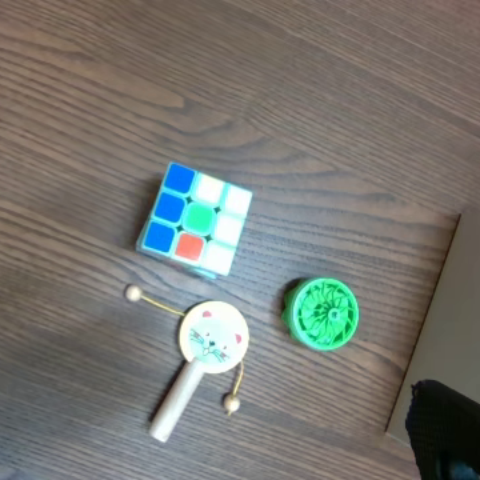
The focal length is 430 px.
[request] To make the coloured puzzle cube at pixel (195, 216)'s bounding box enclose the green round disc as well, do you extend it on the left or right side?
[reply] Right
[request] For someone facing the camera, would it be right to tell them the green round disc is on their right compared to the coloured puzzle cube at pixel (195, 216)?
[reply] No
